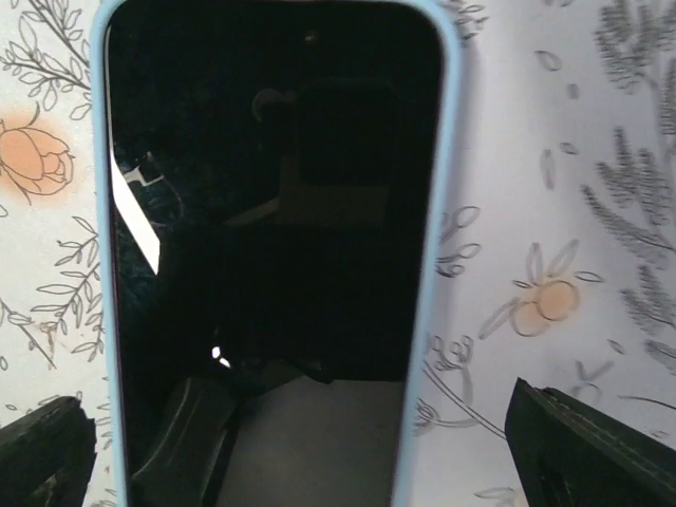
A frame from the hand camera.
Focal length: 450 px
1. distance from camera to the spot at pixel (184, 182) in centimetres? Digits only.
10.4
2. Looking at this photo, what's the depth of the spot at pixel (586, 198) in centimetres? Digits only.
11.2
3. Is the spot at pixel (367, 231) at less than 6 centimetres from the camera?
no
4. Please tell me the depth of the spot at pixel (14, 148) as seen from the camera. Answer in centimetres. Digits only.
10.4
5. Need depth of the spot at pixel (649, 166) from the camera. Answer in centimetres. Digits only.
11.1
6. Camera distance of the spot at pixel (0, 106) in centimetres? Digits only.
10.1
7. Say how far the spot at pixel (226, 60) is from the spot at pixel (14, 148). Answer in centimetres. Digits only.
5.7
